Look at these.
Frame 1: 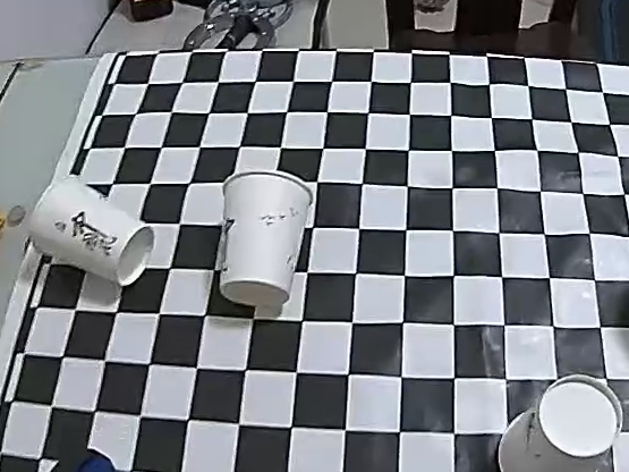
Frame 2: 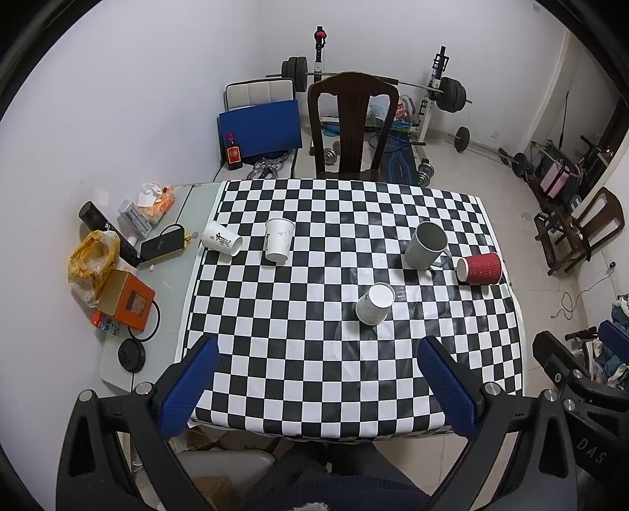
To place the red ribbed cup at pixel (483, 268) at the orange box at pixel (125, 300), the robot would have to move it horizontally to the left in the image.
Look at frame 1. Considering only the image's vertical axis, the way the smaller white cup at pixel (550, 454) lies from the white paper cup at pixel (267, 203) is down.
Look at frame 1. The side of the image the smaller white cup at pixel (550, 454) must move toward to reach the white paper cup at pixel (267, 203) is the left.
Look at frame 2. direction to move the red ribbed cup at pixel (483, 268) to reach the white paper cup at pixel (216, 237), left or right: left
